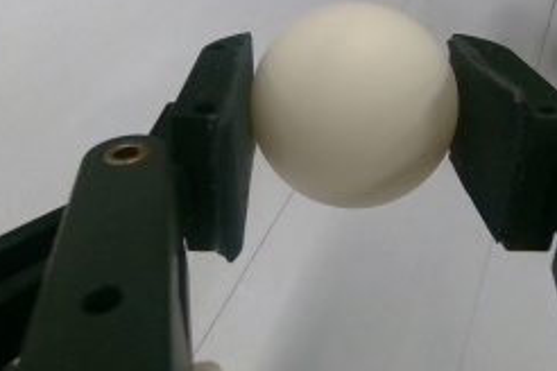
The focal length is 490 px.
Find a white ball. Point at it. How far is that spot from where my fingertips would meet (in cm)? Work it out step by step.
Where the fingertips would meet: at (340, 96), depth ~ 10.8 cm
White ball: at (354, 84), depth ~ 9.3 cm
Forward = object depth - fingertip depth = 9.3 - 10.8 = -1.5 cm
Right of the fingertips ~ 0.2 cm
Down from the fingertips ~ -0.2 cm
Straight-line distance = sqrt(forward**2 + right**2 + down**2) = sqrt((-1.5)**2 + 0.2**2 + (-0.2)**2) = 1.5 cm
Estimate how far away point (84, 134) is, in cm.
21.9
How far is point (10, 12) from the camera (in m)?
0.253
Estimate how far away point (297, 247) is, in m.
0.207
